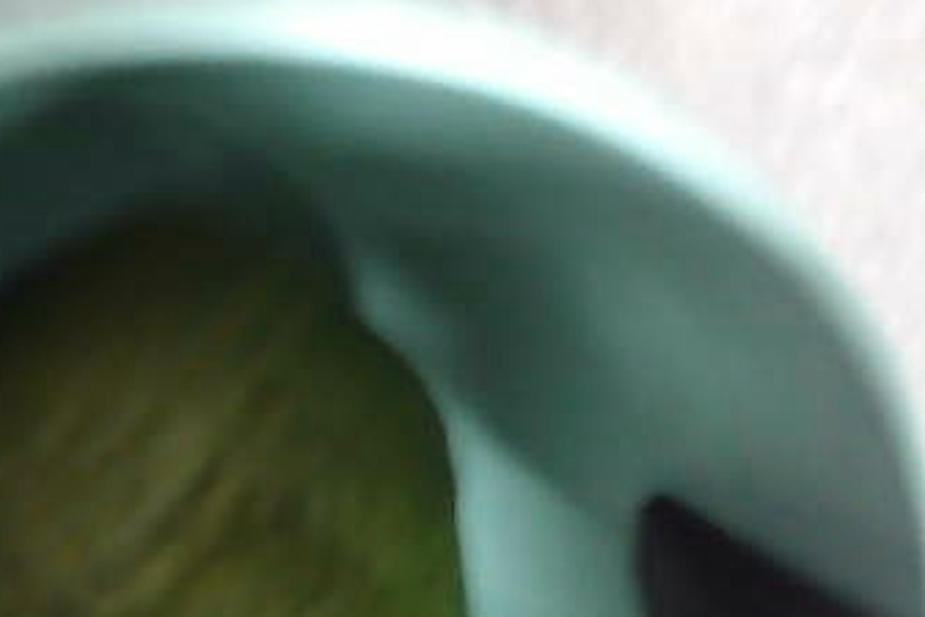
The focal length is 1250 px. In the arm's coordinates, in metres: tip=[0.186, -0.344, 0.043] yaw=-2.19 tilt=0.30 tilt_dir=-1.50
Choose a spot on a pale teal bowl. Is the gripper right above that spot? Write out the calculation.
Pale teal bowl: pixel (216, 45)
Spot straight below the gripper: (297, 538)
Offset right in the picture: about -0.005 m
Offset up in the picture: about 0.048 m
Picture right, in the arm's axes = (cos(yaw), sin(yaw)) = (cos(-2.19), sin(-2.19)) = (-0.580, -0.814)
Picture up, in the arm's axes = (-sin(yaw), cos(yaw)) = (0.814, -0.580)
Move = offset right * picture right + offset up * picture up = -0.005 * (-0.580, -0.814) + 0.048 * (0.814, -0.580) = (0.042, -0.024) m
Goal = tip + move = (0.186, -0.344) + (0.042, -0.024) = (0.228, -0.368) m
Length of the move = sqrt(0.042^2 + (-0.024)^2) = 0.048 m
Lined up (within 0.02 m)? 0.048 >= 0.02, so no
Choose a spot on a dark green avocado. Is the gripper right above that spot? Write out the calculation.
Dark green avocado: pixel (174, 593)
Spot straight below the gripper: (297, 538)
Offset right in the picture: about -0.016 m
Offset up in the picture: about 0.013 m (measured in the arm's xy plane; from this camera angle, the point appears below the landing spot)
Picture right, in the arm's axes = (cos(yaw), sin(yaw)) = (cos(-2.19), sin(-2.19)) = (-0.580, -0.814)
Picture up, in the arm's axes = (-sin(yaw), cos(yaw)) = (0.814, -0.580)
Move = offset right * picture right + offset up * picture up = -0.016 * (-0.580, -0.814) + 0.013 * (0.814, -0.580) = (0.020, 0.005) m
Goal = tip + move = (0.186, -0.344) + (0.020, 0.005) = (0.206, -0.339) m
Length of the move = sqrt(0.020^2 + 0.005^2) = 0.021 m
Lined up (within 0.02 m)? 0.021 >= 0.02, so no
